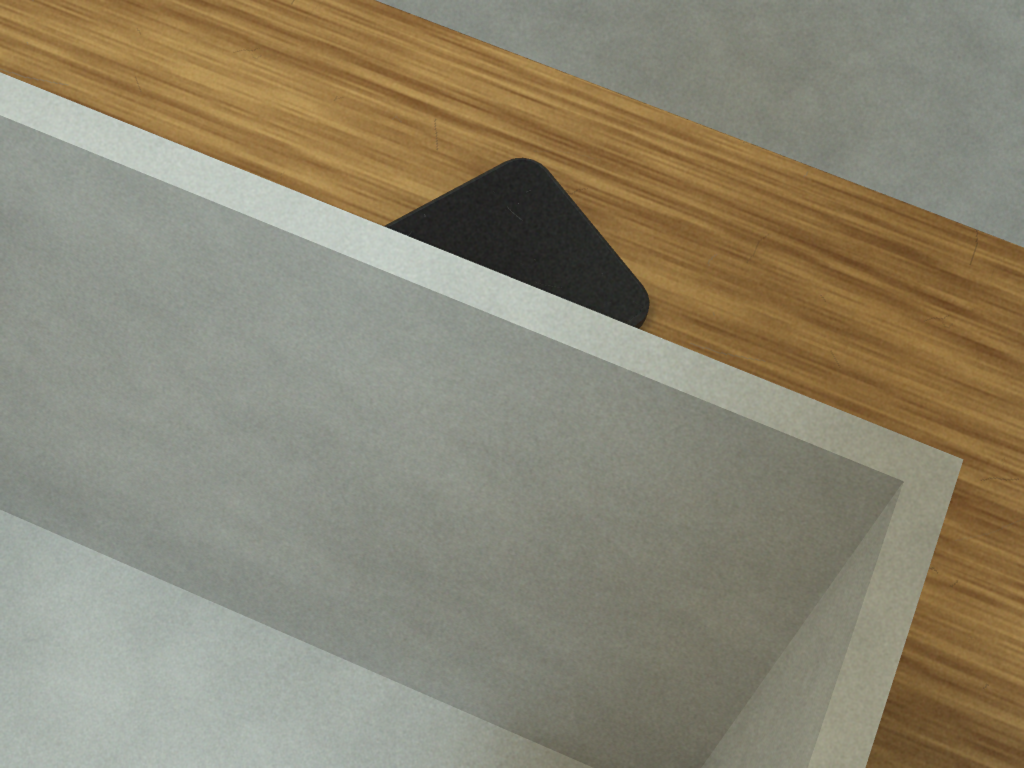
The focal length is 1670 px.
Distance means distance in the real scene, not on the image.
Between the spot at <112, 109> and the spot at <662, 98>, what's the distance?
123.6cm.

Who's farther from the camera here, the spot at <76, 545> or the spot at <662, 98>?
The spot at <662, 98>.

Give me the direct distance from the spot at <232, 534> to the spot at <746, 363>.
18.6cm.

Tell me by how much the spot at <112, 109> is farther from the camera than the spot at <232, 534>.
13.4cm.

Report the point-to-point distance between the spot at <497, 183> and the spot at <76, 545>.
17.5cm.

What's the distance to the spot at <59, 187> from the camera position?
29.7cm.

Say the depth of the spot at <497, 183>.
54.0cm.

